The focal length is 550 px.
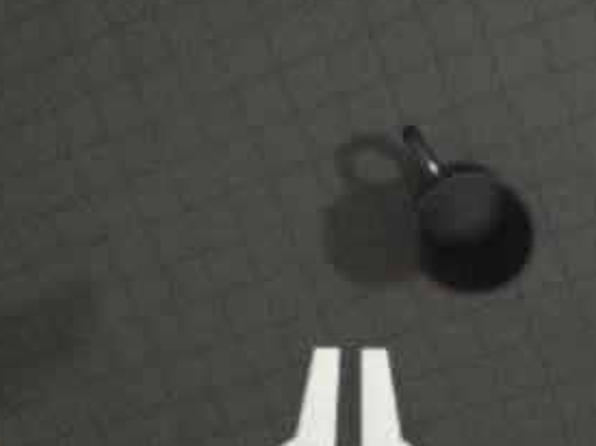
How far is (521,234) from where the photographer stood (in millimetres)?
319

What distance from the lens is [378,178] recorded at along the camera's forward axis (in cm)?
37.9

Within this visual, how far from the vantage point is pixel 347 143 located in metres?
0.380

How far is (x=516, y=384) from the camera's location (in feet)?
1.260

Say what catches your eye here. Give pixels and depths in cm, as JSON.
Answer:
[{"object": "mug", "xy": [469, 226], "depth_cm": 36.7}]

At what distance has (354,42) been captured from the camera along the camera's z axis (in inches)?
14.39

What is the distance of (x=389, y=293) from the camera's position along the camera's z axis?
0.393 meters
